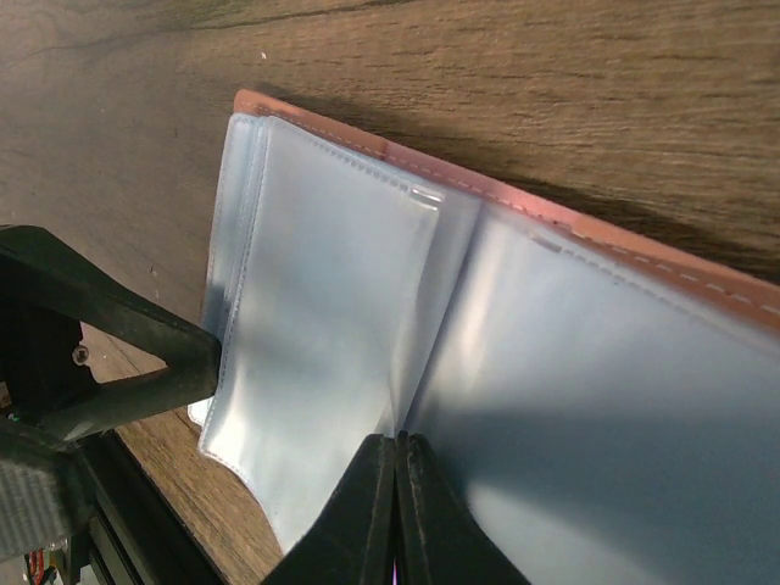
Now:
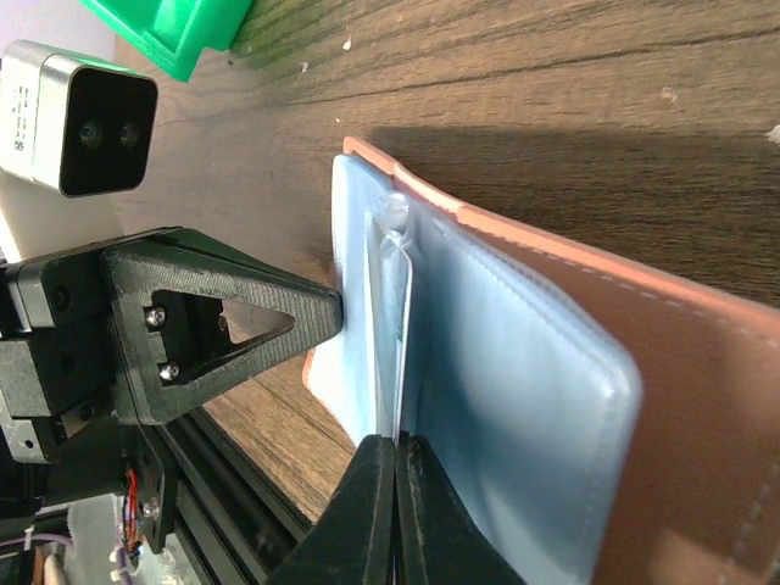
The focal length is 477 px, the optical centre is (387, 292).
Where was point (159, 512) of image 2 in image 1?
[68, 547]
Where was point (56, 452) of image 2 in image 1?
moved
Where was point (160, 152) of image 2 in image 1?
[41, 90]
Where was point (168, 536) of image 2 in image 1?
[83, 569]
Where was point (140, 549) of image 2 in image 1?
[55, 575]
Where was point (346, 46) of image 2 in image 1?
out of view
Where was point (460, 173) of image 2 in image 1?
[462, 156]
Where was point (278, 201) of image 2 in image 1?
[186, 172]
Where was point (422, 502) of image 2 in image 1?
on the gripper
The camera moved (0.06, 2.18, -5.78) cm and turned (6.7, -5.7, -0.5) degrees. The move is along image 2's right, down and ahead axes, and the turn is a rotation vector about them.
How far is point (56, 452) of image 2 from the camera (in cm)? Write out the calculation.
Same point in image 1: it moved, so can't triangulate
Depth by eye ≈ 15.5 cm
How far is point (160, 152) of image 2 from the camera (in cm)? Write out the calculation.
Same point in image 1: (41, 90)
Lens distortion: small
Corrected for the turn = (41, 90) rotated by (-6.7, 5.7, 0.5) degrees = (122, 161)
Disparity in x = 122 - 160 = -38 px
Pixels from centre = 122 - 387 = -265 px
Depth = (focal length × move right - pixels from centre × move ahead) / disparity = (477 × 0.06 - (-265) × (-5.78)) / (-38) = (28.62 - 1531.7) / (-38) = -1503.08 / (-38) = 39.6 cm
